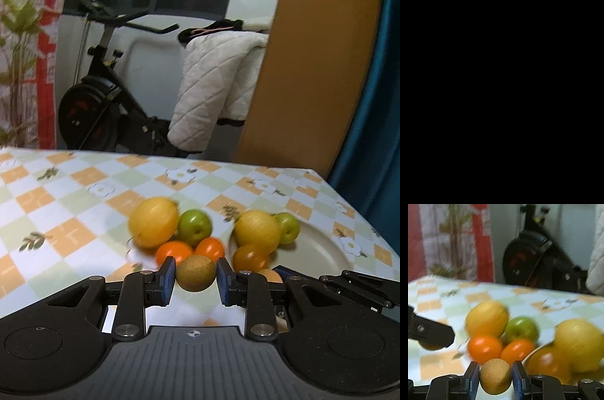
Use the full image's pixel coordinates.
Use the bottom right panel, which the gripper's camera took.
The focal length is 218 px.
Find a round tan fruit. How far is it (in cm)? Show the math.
Pixel: (495, 376)
Edges: (495, 358), (496, 395)
Apparent size = √((496 - 495)² + (395 - 358)²) = 37 px
Physical size ≈ 2.3 cm
Distance from the camera = focal length · physical size / apparent size = 218 · 2.3 / 37 = 13.6 cm
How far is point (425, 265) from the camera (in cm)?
103.6
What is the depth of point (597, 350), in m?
0.21
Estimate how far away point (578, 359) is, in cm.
20.7
